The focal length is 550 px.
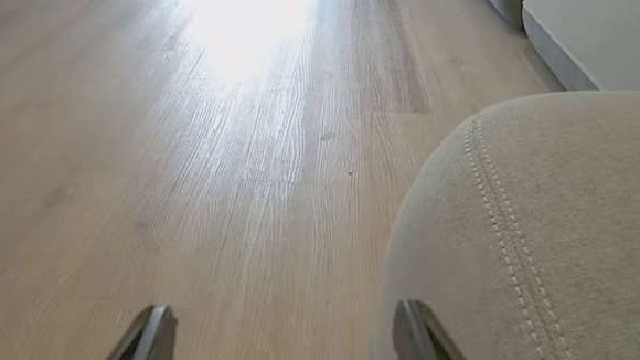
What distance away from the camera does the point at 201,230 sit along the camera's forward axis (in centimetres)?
79.1

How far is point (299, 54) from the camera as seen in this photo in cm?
141.5

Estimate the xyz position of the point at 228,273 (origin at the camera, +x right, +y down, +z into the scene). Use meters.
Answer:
(-0.121, 0.126, 0.713)

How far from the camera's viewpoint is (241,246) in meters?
0.764

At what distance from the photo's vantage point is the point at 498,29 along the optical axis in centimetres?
166.6

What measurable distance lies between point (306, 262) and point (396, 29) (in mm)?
1044

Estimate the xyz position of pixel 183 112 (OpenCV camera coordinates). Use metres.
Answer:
(-0.277, -0.134, 1.113)

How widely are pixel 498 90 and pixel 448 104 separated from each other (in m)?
0.155

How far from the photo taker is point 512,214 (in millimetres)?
270

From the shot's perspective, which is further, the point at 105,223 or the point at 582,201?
the point at 105,223

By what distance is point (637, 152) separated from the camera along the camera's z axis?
0.284m

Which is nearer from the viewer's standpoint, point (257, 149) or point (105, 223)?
point (105, 223)

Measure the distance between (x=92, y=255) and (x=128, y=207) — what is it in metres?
0.121

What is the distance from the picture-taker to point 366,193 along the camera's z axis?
89.5cm

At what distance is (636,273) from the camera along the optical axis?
21.1 centimetres

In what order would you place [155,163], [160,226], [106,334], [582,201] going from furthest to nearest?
[155,163]
[160,226]
[106,334]
[582,201]

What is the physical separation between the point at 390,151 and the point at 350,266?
1.086 feet

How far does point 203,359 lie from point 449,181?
0.382 meters

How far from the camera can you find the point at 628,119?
0.319 meters

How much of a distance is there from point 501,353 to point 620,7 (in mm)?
954

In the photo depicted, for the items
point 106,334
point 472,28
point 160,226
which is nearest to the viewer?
point 106,334

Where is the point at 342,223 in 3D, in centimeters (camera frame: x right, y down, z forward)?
(3.3, 6.9, 82.6)

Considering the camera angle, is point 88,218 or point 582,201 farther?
point 88,218
